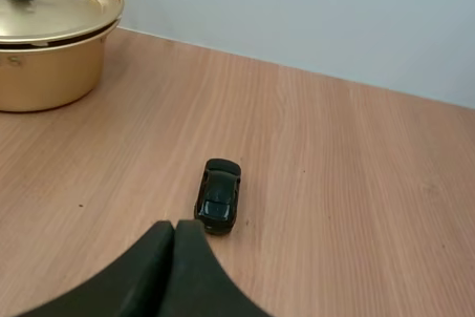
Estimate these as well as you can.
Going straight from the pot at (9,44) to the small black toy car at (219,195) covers 0.18 m.
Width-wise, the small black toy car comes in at 0.03 m.
